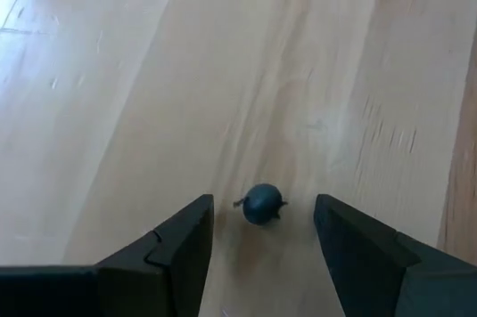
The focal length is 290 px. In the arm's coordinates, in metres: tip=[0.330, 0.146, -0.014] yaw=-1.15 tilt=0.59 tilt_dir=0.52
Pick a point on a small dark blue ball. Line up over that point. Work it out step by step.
Small dark blue ball: pixel (261, 202)
Spot straight below the gripper: (271, 209)
Offset right in the picture ≈ -0.004 m
Offset up in the picture ≈ 0.002 m
Picture right, in the arm's axes = (cos(yaw), sin(yaw)) = (cos(-1.15), sin(-1.15)) = (0.408, -0.913)
Picture up, in the arm's axes = (-sin(yaw), cos(yaw)) = (0.913, 0.408)
Move = offset right × picture right + offset up × picture up = -0.004 × (0.408, -0.913) + 0.002 × (0.913, 0.408) = (0.000, 0.004) m
Goal = tip + move = (0.330, 0.146) + (0.000, 0.004) = (0.330, 0.150) m
Length of the move = √(0.000² + 0.004²) = 0.004 m
Lined up already (within 0.02 m)? 0.004 < 0.02, so yes
